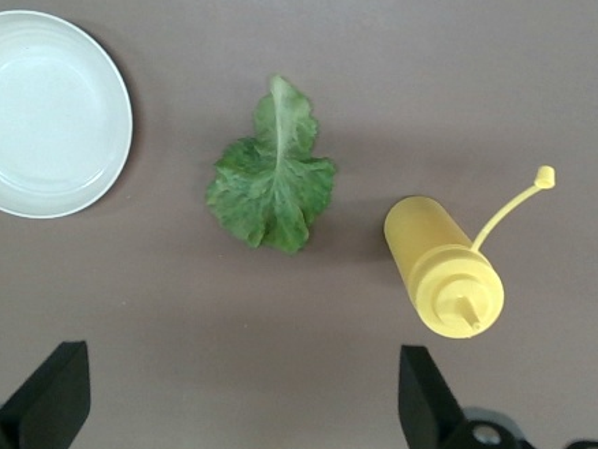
1. Which has less clearance from the photo's top edge, the yellow squeeze bottle at (x=452, y=283) or the leaf?
the leaf
2. Viewed upside down, would the yellow squeeze bottle at (x=452, y=283) look lower in the photo than the leaf?
no
3. Which sits closer to the frame's right border: the leaf or the yellow squeeze bottle at (x=452, y=283)?
the yellow squeeze bottle
4. Reading the image from left to right, which do you come to first, the yellow squeeze bottle at (x=452, y=283) or the leaf?
the leaf
